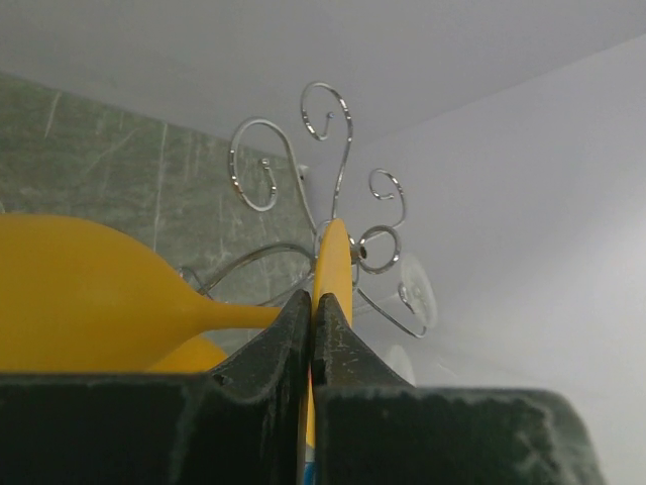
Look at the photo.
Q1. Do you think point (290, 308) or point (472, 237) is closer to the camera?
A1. point (290, 308)

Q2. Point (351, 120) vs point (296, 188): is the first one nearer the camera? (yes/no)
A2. yes

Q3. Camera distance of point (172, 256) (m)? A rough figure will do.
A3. 0.59 meters

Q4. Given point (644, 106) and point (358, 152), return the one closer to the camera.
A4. point (644, 106)

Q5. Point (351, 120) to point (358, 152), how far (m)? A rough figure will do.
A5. 0.15 meters

